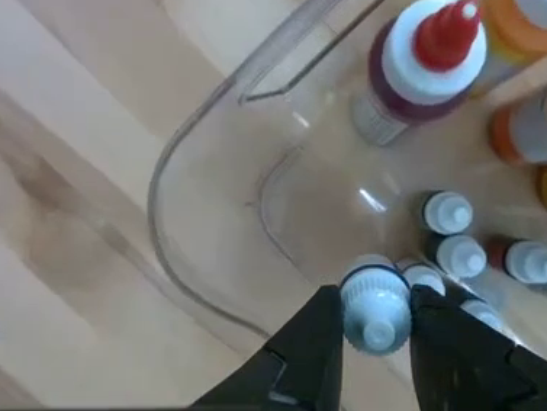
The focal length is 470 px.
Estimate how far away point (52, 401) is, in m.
0.23
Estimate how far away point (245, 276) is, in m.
0.23
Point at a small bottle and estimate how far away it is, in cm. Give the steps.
Pixel: (523, 257)
Endpoints: (515, 278), (528, 240)
Span in the image = sqrt((528 - 515)^2 + (278 - 240)^2) = 40 px
Physical span: about 1.8 cm
Distance from the camera = focal length * physical span / span in the image = 470 * 1.8 / 40 = 21.1 cm
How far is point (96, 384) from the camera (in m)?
0.23
